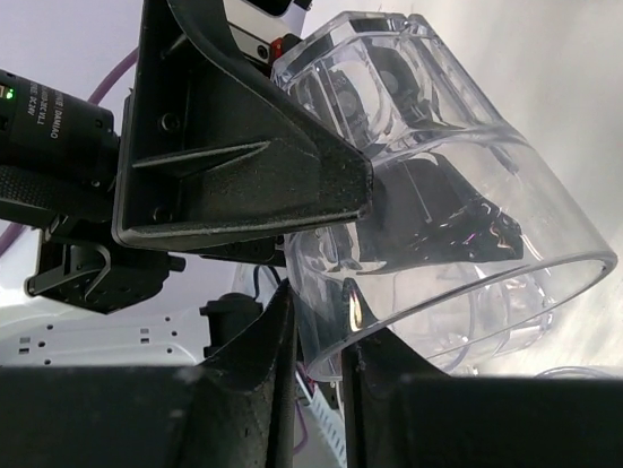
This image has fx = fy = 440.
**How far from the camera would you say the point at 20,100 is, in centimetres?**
About 18.8 centimetres.

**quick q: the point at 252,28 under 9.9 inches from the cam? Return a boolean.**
true

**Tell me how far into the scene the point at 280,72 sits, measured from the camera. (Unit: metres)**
0.170 metres or so.

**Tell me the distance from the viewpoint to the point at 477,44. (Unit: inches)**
That's 14.2 inches.

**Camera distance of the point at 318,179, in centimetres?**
I'd estimate 10.1 centimetres.

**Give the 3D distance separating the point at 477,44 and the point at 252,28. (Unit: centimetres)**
approx 24.1 centimetres

